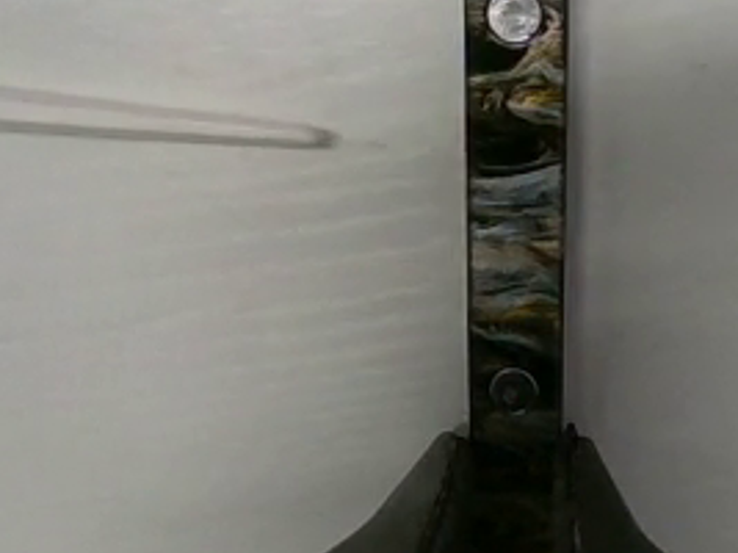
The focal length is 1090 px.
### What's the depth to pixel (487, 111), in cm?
approximately 13.1 centimeters

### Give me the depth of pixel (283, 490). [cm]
approximately 15.5 centimeters

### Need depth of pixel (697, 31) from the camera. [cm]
approximately 13.1 centimeters

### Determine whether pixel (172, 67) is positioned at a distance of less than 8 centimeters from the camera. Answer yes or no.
no

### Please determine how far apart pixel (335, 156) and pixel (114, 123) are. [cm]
approximately 2.8 centimeters

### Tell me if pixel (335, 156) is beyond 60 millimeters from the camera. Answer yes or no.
yes

